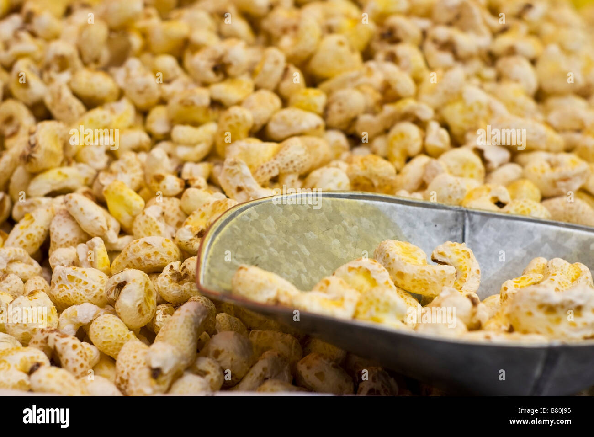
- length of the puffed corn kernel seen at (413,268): 2.4cm.
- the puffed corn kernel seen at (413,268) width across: 1.2cm.
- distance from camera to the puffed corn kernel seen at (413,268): 24.0cm.
